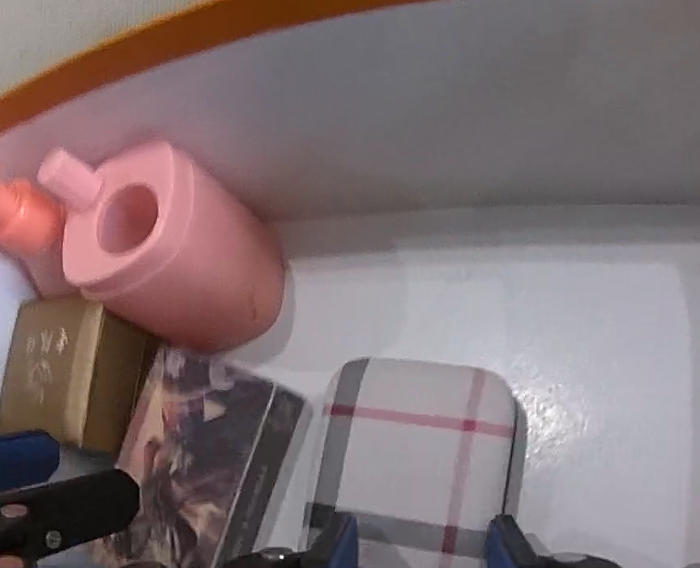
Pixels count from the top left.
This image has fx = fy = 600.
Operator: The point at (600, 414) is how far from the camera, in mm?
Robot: 167 mm or so.
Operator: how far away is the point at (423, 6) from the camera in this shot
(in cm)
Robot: The depth is 13.0 cm.
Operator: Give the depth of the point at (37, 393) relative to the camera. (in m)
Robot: Close to 0.207 m.
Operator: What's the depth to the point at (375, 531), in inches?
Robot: The point at (375, 531) sits about 5.1 in away.
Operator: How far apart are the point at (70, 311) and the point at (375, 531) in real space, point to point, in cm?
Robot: Estimated: 14.8 cm.
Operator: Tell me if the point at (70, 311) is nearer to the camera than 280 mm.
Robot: Yes
